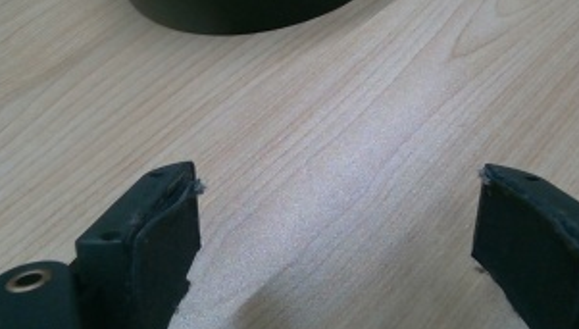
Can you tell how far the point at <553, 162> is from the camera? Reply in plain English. The point at <553, 162> is at a depth of 132 millimeters.
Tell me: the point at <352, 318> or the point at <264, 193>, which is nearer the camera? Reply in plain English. Measured from the camera, the closer of the point at <352, 318> and the point at <264, 193> is the point at <352, 318>.
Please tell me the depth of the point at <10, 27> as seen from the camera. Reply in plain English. The distance from the camera to the point at <10, 27> is 216 millimeters.
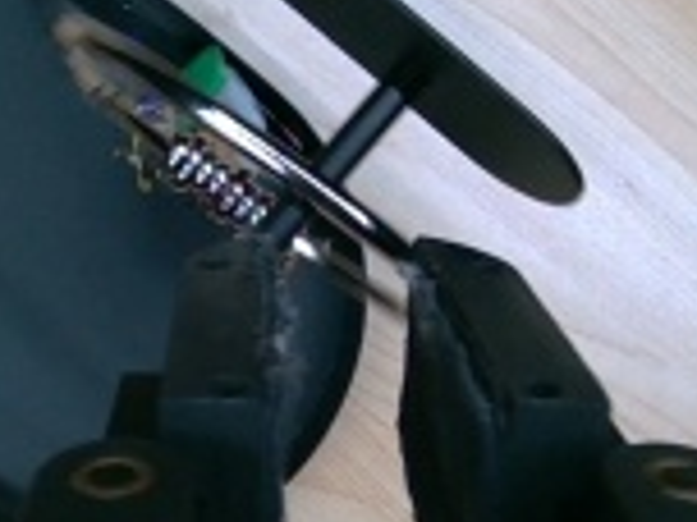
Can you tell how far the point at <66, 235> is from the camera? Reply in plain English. The point at <66, 235> is at a depth of 299 millimeters.
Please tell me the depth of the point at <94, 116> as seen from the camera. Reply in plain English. The distance from the camera to the point at <94, 116> is 301 millimeters.
